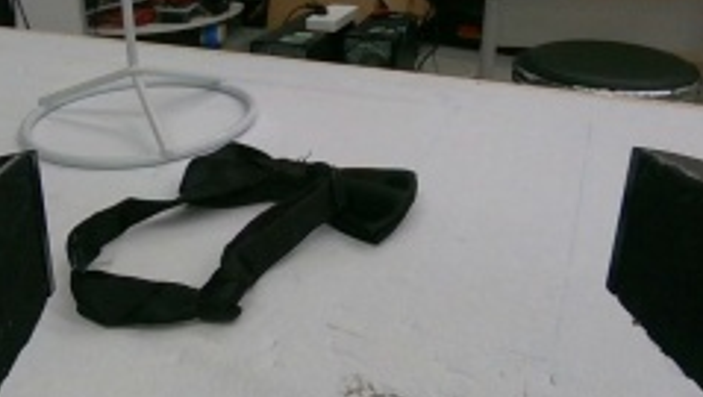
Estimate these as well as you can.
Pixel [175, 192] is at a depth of 11 inches.
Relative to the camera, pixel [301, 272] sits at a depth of 9 inches.
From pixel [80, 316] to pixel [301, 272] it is 3 inches.
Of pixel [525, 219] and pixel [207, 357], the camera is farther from pixel [525, 219].
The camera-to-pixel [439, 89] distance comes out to 17 inches.
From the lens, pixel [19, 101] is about 16 inches away.
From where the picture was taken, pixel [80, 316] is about 8 inches away.
